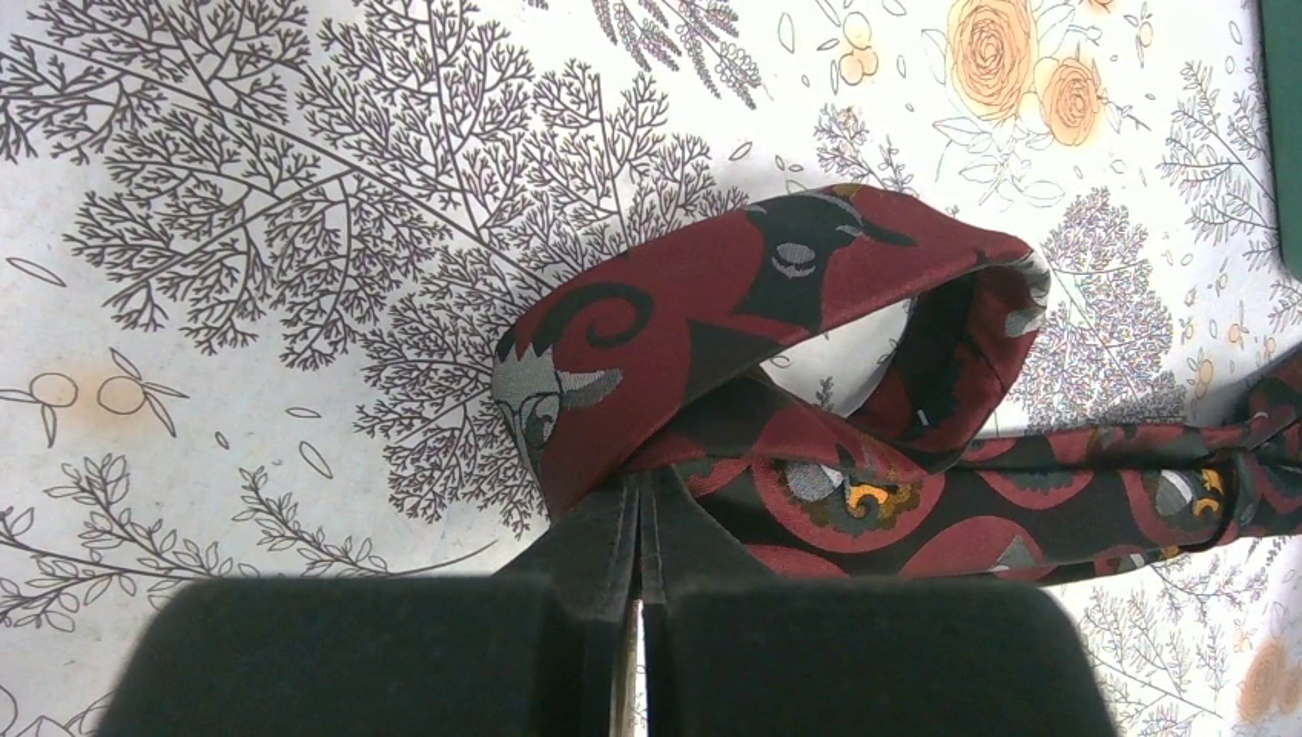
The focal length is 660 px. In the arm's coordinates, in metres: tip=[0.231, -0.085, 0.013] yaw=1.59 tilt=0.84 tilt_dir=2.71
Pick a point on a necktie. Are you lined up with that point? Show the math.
Necktie: at (869, 492)
Where the gripper would land if it went straight down: (626, 448)
Gap right in the image ≈ 0.066 m
Gap up in the image ≈ -0.015 m
Image right, in the arm's axes = (cos(yaw), sin(yaw)) = (cos(1.59), sin(1.59)) = (-0.019, 1.000)
Image up, in the arm's axes = (-sin(yaw), cos(yaw)) = (-1.000, -0.019)
Move = gap right × image right + gap up × image up = 0.066 × (-0.019, 1.000) + (-0.015) × (-1.000, -0.019) = (0.014, 0.066) m
New position = tip + move = (0.231, -0.085) + (0.014, 0.066) = (0.245, -0.019) m
Length of the move = √(0.014² + 0.066²) = 0.067 m
Lined up (within 0.02 m)? 0.067 ≥ 0.02, so no
